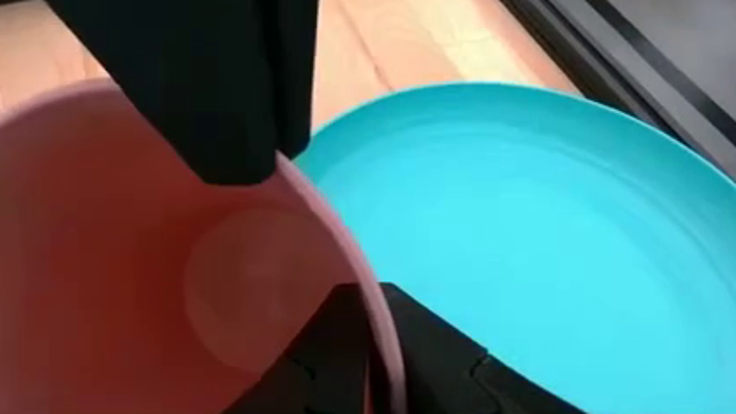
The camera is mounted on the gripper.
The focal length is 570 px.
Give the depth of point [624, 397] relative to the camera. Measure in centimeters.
About 26.1 cm.
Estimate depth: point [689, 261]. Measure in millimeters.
About 303 mm.
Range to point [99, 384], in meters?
About 0.123 m.
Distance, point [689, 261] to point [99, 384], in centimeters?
About 28.5 cm.
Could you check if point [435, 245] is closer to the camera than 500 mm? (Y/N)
Y.
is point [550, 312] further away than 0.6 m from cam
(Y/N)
N.
